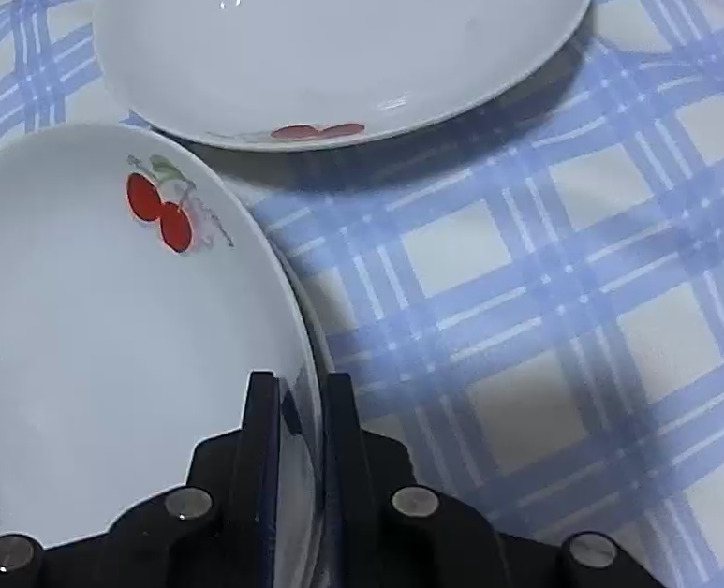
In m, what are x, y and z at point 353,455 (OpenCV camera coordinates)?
(-0.001, 0.027, 0.095)

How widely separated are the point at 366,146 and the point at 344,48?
43 millimetres

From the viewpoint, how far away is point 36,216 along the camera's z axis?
0.169 m

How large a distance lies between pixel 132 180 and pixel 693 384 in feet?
0.586

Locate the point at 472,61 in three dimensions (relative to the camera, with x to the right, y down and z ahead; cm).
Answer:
(3.8, -7.7, 18.0)

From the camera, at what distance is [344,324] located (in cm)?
17.5

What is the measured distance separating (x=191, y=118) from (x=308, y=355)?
4.01 inches

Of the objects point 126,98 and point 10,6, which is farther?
point 10,6

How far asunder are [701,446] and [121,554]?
158 millimetres

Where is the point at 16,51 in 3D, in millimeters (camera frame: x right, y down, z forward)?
(-159, -111, 216)

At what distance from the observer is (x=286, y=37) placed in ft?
0.645

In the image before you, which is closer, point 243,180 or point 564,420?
point 564,420

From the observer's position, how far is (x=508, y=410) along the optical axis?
0.162 meters

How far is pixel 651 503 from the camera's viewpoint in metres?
0.148

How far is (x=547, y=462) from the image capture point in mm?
156

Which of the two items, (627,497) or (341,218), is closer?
(627,497)

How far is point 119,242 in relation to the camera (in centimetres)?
16.4

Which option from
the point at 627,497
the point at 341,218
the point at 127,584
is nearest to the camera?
the point at 127,584

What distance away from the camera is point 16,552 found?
6.5 centimetres

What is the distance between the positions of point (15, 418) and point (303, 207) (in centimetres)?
12.4

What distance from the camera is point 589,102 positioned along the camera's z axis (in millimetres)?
171

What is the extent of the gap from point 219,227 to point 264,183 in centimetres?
4.6

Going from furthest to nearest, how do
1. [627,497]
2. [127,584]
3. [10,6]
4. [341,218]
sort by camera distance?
[10,6], [341,218], [627,497], [127,584]
